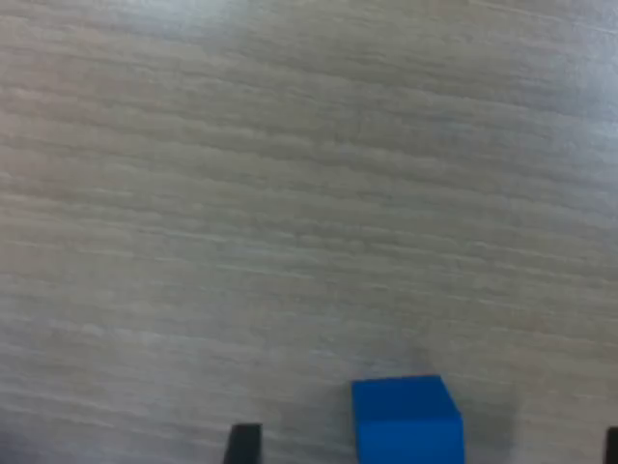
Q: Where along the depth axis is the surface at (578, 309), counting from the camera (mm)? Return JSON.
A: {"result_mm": 168}
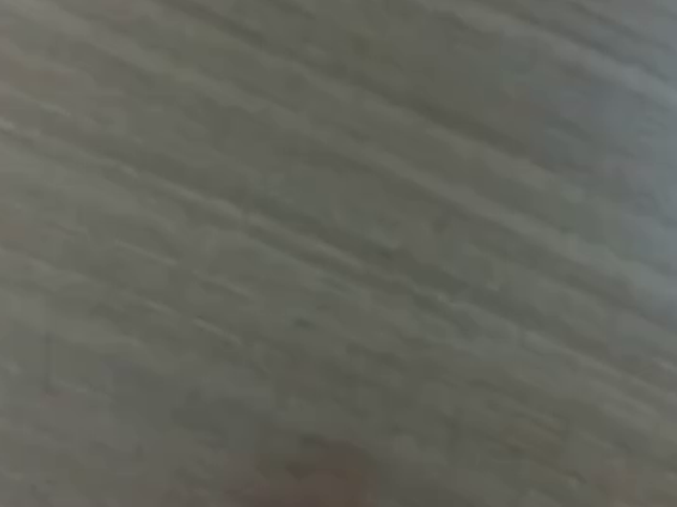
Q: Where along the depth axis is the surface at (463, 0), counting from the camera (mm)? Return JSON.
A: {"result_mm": 173}
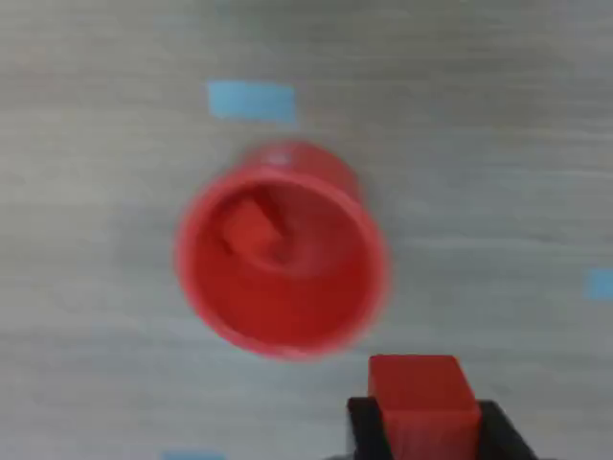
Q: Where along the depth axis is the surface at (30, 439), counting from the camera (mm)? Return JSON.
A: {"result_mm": 416}
